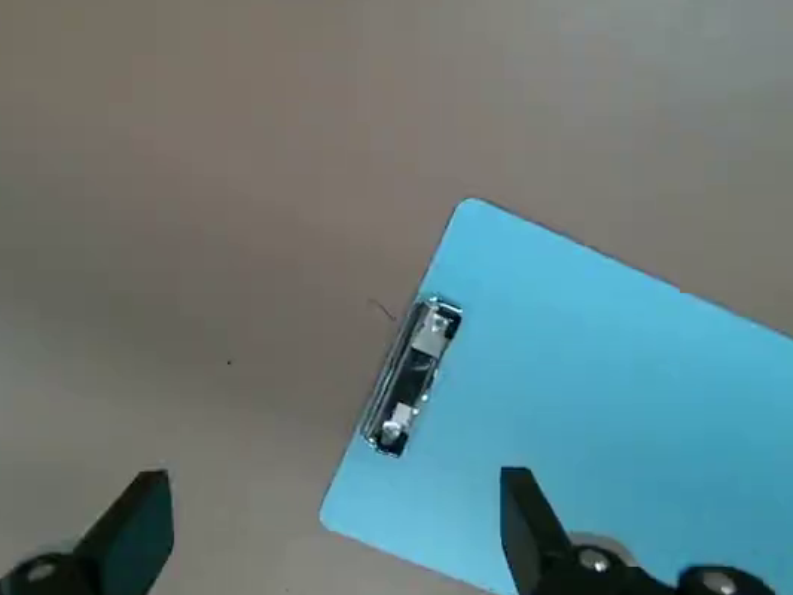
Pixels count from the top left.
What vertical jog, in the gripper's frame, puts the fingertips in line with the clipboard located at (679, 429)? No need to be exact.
Go 0.06 m down.

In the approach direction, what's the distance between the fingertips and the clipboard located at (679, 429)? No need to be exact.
I'd say 0.19 m.

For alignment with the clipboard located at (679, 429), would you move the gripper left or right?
My answer: right.

